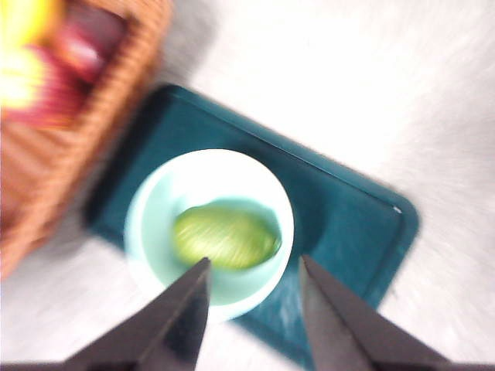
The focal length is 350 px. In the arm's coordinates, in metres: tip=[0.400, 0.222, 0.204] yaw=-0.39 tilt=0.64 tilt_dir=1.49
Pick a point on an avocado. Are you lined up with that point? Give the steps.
Avocado: at (225, 238)
Going straight down, the gripper lands at: (298, 268)
Offset right in the image: about -0.046 m
Offset up in the image: about 0.020 m
Image right, in the arm's axes = (cos(yaw), sin(yaw)) = (cos(-0.39), sin(-0.39)) = (0.925, -0.380)
Image up, in the arm's axes = (-sin(yaw), cos(yaw)) = (0.380, 0.925)
Move = offset right * image right + offset up * image up = -0.046 * (0.925, -0.380) + 0.020 * (0.380, 0.925) = (-0.035, 0.036) m
Target = tip + move = (0.400, 0.222) + (-0.035, 0.036) = (0.365, 0.258) m
Length of the move = sqrt((-0.035)^2 + 0.036^2) = 0.050 m
Lined up (within 0.02 m)? 0.050 >= 0.02, so no
